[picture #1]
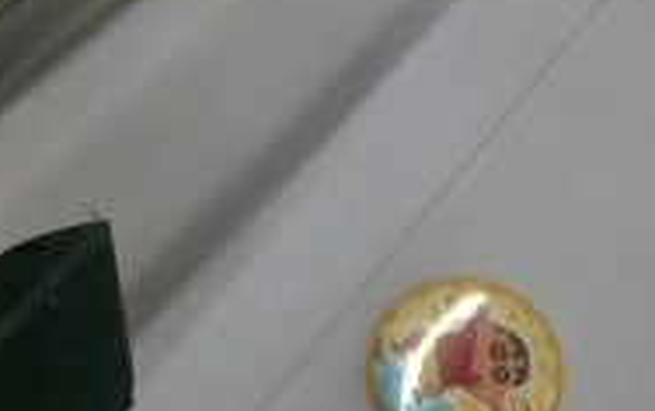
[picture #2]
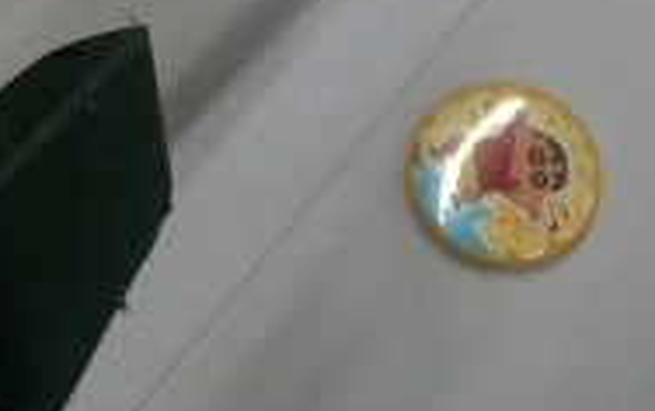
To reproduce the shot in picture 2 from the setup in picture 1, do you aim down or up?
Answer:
Down.
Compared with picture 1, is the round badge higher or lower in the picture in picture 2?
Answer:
Higher.
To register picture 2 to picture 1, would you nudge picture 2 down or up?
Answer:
Down.
